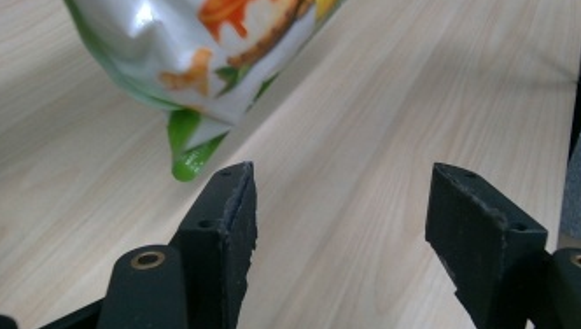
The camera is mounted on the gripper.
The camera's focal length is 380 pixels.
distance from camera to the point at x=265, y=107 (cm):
24.2
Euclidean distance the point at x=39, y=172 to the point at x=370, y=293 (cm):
17.9
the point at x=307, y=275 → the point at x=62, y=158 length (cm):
14.7
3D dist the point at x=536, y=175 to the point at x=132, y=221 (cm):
22.5
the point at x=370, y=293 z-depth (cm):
17.0
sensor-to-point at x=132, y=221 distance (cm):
18.9
